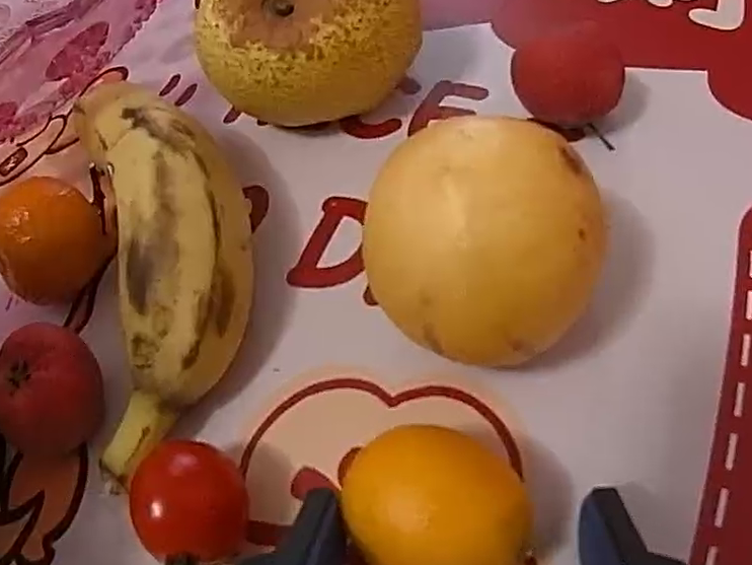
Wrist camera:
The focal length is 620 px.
(1) Suppose a bug flipped the camera feed horizontally. Would the rough yellow fruit seen at (x=484, y=223) then show up to the right or left of the red apple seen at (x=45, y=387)? Answer in JSON.
Solution: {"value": "left"}
(2) For someone facing the lens head-on, which arm, left or right, could reach the small orange fruit seen at (x=51, y=245) without crossing their body? Answer in JSON.
Solution: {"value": "right"}
(3) Which of the rough yellow fruit seen at (x=484, y=223) or the red apple would a wiper moving downward from the image's top border reach sooner? Answer in JSON.
Solution: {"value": "the rough yellow fruit"}
(4) Working leftmost-first in the camera view, which should be grasped before the other, the rough yellow fruit seen at (x=484, y=223) or the small orange fruit seen at (x=51, y=245)? Answer in JSON.
Solution: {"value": "the small orange fruit"}
(5) To blur out the red apple for privacy, which half of the image should I blur, right or left? Answer in JSON.
Solution: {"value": "left"}
